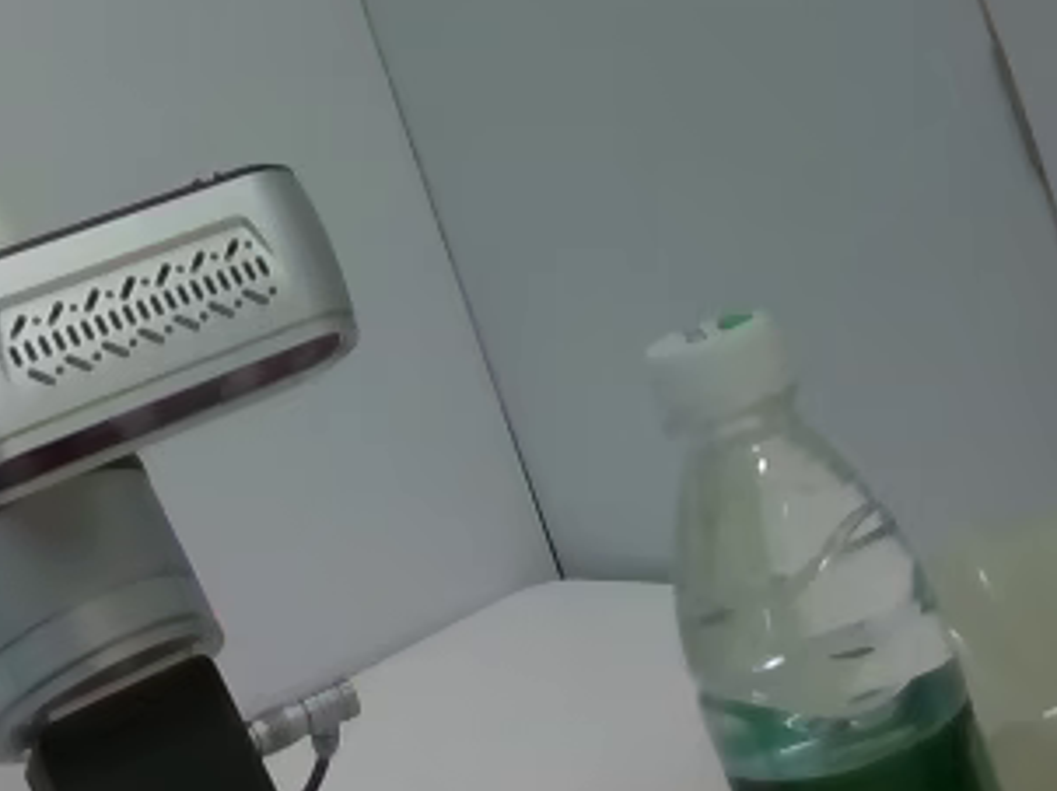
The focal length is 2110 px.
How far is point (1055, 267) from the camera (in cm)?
73.0
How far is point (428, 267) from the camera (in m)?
1.052
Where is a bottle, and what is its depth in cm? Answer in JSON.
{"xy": [834, 719], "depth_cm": 46.7}
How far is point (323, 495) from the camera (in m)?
1.010
